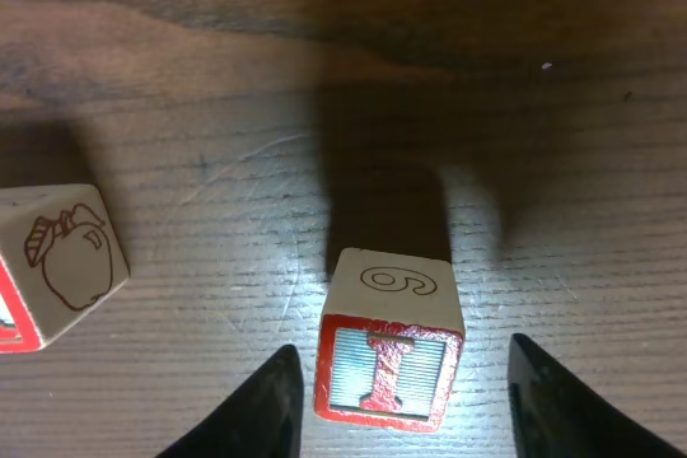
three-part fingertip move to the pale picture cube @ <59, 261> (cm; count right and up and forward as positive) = (-7.6, +2.6, +0.8)
